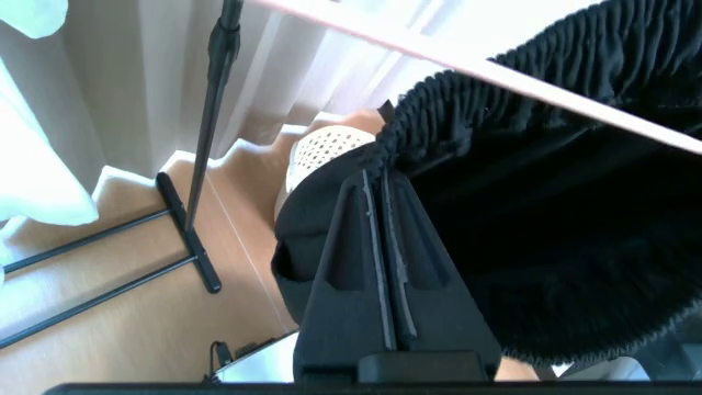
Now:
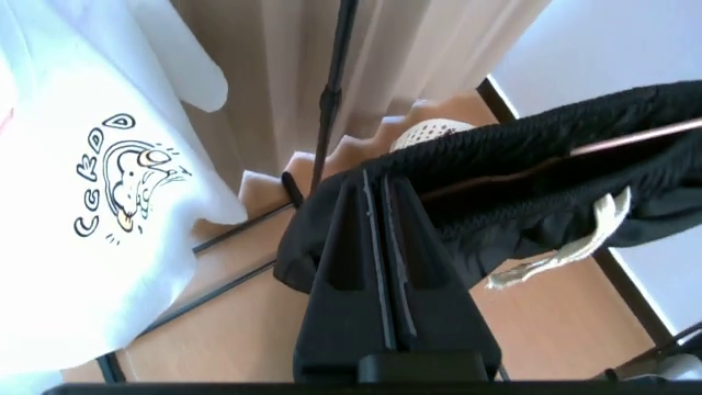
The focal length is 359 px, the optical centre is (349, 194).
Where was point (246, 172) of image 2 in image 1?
[106, 168]
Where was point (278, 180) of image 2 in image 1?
[151, 181]
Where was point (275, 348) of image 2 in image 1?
hidden
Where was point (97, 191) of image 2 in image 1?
out of view
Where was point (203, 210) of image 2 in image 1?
[21, 197]
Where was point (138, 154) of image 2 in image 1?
out of view
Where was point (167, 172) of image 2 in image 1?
out of view
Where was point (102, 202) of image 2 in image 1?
out of view
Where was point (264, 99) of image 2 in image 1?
[136, 62]
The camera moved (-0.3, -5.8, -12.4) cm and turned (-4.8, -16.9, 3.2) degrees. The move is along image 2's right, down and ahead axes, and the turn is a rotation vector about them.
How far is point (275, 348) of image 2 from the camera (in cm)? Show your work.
In image 1: hidden, so can't triangulate
Depth by eye ≈ 118.4 cm
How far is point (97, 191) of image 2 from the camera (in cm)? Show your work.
In image 1: out of view, so can't triangulate
Depth by eye ≈ 44.1 cm
